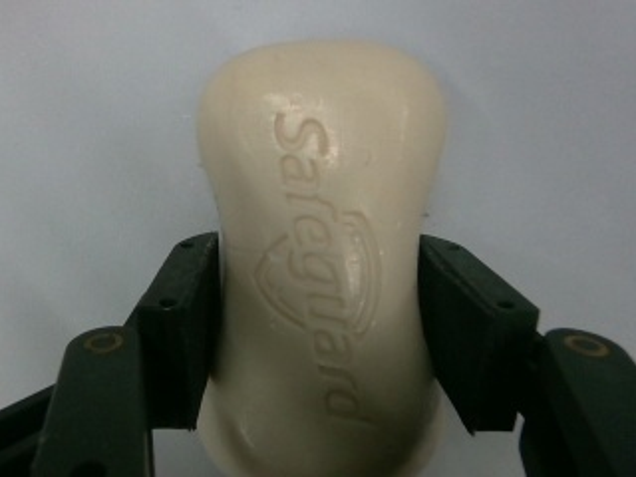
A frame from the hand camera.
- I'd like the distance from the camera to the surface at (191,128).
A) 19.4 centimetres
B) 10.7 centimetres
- B) 10.7 centimetres
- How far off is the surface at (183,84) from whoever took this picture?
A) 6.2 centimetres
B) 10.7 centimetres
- B) 10.7 centimetres
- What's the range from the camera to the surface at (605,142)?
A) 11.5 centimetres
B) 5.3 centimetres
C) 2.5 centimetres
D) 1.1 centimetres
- A) 11.5 centimetres
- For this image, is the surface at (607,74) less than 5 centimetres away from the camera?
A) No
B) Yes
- A) No
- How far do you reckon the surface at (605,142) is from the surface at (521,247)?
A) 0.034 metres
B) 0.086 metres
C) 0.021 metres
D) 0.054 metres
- A) 0.034 metres
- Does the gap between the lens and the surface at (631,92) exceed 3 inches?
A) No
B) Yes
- B) Yes
